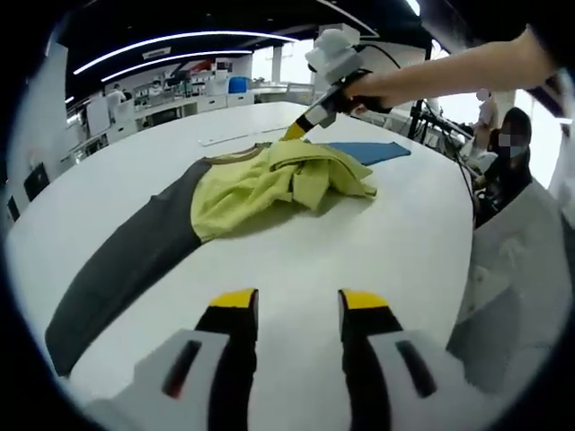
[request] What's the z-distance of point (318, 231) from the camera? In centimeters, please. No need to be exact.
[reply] 22 centimeters
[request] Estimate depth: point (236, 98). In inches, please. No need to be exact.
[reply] 82 inches
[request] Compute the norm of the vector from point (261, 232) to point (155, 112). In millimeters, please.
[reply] 2419 millimeters
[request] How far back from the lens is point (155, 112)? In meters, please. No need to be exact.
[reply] 1.55 meters
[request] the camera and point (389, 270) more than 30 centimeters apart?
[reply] no
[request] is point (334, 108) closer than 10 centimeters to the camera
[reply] no
